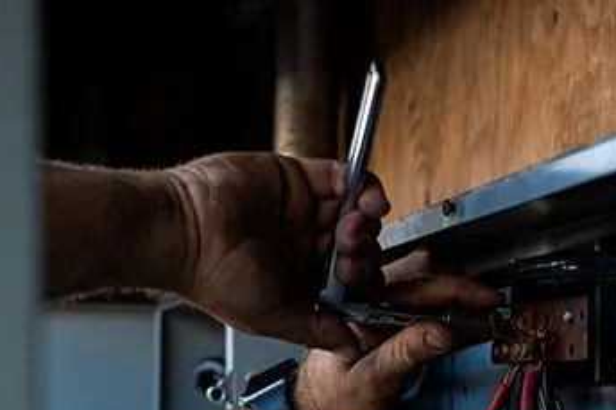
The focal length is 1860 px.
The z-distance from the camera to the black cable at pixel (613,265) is 4 feet.
